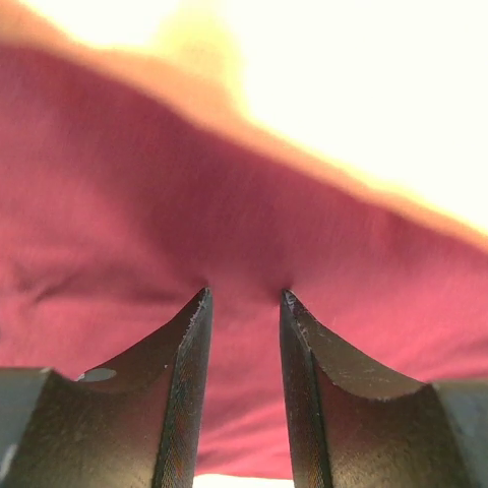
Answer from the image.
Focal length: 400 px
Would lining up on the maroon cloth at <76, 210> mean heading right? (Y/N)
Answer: N.
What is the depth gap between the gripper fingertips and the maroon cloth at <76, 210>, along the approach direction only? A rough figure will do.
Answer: 1 cm.
